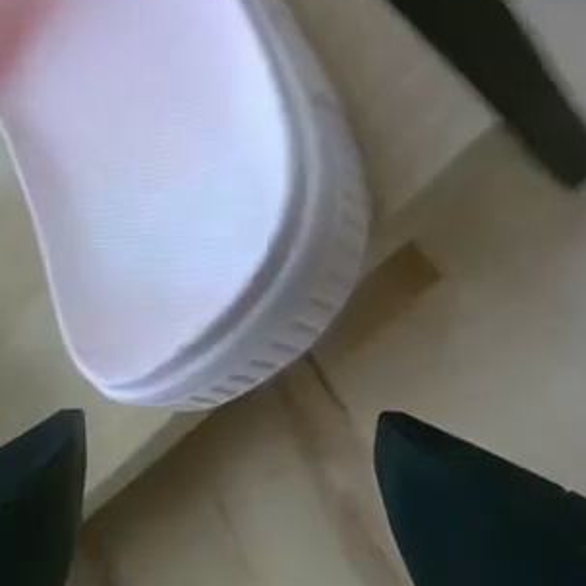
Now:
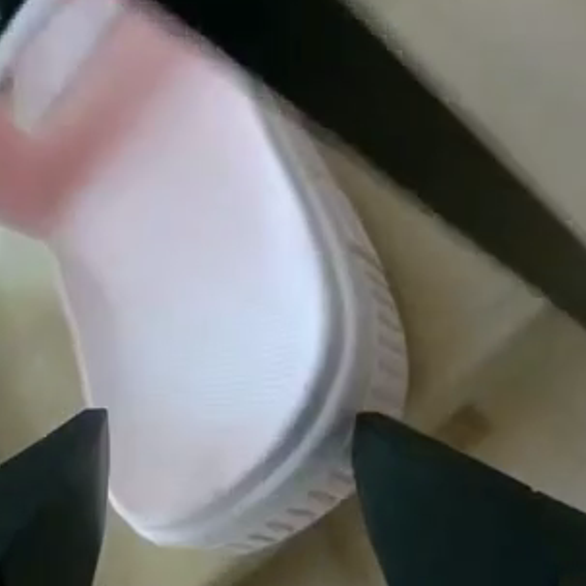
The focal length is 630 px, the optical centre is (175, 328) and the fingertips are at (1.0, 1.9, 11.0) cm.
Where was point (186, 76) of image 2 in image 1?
out of view
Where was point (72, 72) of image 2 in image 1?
out of view
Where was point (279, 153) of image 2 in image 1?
out of view
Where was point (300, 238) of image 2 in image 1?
[263, 82]
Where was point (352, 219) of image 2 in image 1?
[314, 65]
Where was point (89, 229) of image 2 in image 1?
[40, 90]
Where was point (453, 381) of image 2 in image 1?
[398, 211]
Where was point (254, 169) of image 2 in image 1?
[215, 11]
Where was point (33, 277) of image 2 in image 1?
out of view
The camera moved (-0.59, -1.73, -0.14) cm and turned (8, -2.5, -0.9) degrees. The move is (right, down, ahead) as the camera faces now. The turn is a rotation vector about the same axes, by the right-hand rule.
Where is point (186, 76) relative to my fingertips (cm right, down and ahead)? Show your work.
Same point in image 1: out of view, so can't triangulate
Depth ≈ 17.0 cm
Right of the camera = (x - centre x) × depth / focal length = (186 - 175) × 17.0 / 630 = 0.3 cm
Down from the camera = (y - centre y) × depth / focal length = (76 - 328) × 17.0 / 630 = -6.8 cm
From the fingertips = (right, down, depth) - fingertips = (0.3, -6.8, 17.0) - (1.0, 1.9, 11.0) = (-0.7, -8.7, 6.0) cm
Is that point where the fingertips would close? no
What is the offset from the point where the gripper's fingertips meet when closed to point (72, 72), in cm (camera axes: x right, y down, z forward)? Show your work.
Same point in image 1: out of view, so can't triangulate
Depth ≈ 18.6 cm
Right of the camera = (x - centre x) × depth / focal length = (72 - 175) × 18.6 / 630 = -3.0 cm
Down from the camera = (y - centre y) × depth / focal length = (72 - 328) × 18.6 / 630 = -7.6 cm
From the fingertips = (right, down, depth) - fingertips = (-3.0, -7.6, 18.6) - (1.0, 1.9, 11.0) = (-4.0, -9.5, 7.6) cm
Is that point where the fingertips would close? no
